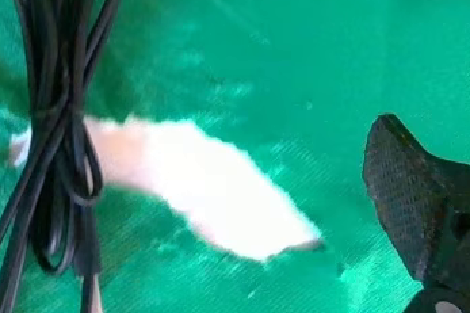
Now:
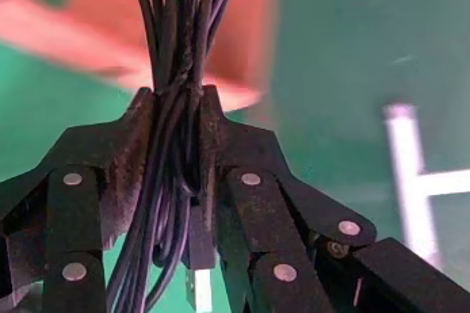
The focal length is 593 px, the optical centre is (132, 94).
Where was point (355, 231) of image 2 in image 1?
on the gripper
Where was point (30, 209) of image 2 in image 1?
on the gripper
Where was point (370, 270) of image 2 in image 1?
on the gripper
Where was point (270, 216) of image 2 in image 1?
on the gripper
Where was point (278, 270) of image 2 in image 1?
on the gripper
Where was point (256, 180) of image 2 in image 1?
on the gripper
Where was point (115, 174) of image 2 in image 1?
on the gripper
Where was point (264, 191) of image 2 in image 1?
on the gripper
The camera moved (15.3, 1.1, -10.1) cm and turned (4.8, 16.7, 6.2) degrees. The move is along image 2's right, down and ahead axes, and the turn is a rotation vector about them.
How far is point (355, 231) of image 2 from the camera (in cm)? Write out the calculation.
Match in image 1: it moves with the camera, so can't triangulate
Depth ≈ 9.8 cm
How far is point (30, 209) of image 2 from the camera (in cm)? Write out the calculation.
Match in image 1: it moves with the camera, so can't triangulate
Depth ≈ 10.9 cm
